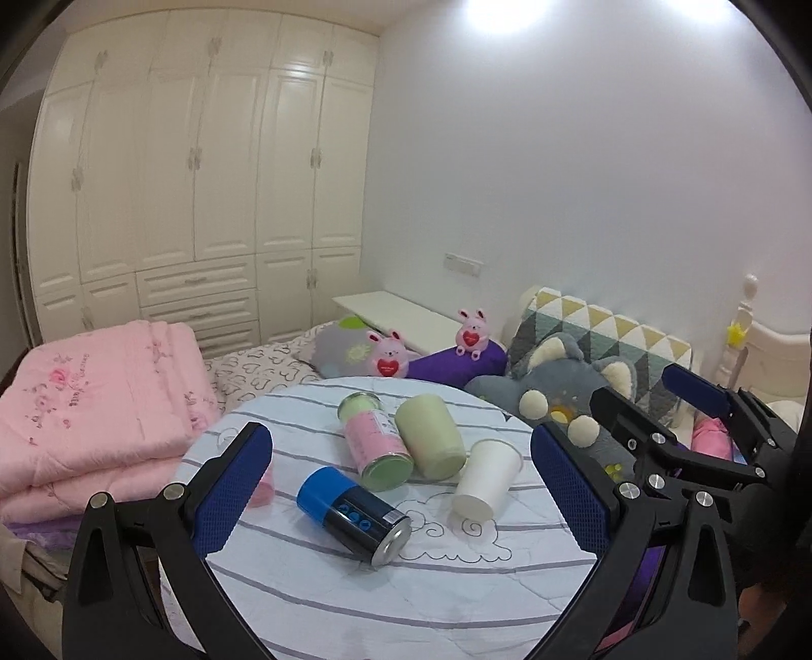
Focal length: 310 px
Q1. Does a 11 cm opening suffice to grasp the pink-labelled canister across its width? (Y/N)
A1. Y.

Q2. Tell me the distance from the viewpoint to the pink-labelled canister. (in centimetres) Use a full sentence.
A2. Relative to the camera, the pink-labelled canister sits at a depth of 33.5 cm.

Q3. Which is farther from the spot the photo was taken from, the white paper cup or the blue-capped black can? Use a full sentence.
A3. Of the white paper cup and the blue-capped black can, the more remote from the camera is the white paper cup.

